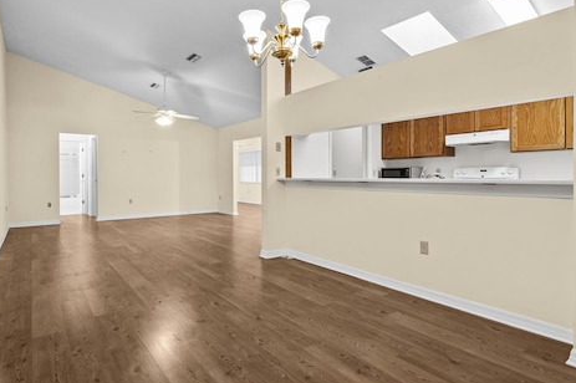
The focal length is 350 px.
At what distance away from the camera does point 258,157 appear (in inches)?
495

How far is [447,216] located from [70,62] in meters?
7.51

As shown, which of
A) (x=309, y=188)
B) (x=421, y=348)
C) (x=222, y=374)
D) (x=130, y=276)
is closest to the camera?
(x=222, y=374)

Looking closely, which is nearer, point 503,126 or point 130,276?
point 130,276

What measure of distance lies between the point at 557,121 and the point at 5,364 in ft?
19.1

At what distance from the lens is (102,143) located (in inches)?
318

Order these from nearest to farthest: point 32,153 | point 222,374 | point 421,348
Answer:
point 222,374 < point 421,348 < point 32,153

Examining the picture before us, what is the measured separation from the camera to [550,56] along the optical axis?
259 cm

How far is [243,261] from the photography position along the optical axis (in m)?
4.61

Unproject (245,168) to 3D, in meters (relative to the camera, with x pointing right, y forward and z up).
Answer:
(-1.70, 13.13, 0.91)

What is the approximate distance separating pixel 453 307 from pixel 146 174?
783 centimetres

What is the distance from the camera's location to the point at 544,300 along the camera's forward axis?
2803mm

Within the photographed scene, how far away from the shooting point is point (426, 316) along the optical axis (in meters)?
3.06

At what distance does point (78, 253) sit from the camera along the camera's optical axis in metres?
4.88

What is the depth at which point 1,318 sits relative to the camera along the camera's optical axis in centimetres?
263

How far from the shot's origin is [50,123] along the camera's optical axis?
7293 millimetres

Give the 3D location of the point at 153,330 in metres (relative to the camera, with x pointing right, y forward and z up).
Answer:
(-1.03, 2.57, -1.04)

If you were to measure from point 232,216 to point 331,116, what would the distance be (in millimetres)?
5684

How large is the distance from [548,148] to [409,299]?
2786 mm

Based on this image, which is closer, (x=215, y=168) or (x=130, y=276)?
(x=130, y=276)

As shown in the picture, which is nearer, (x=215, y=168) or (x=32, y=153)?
(x=32, y=153)

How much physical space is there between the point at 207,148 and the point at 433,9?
7.48m

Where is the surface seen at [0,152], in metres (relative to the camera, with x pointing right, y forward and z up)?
(-4.79, 5.19, 0.65)
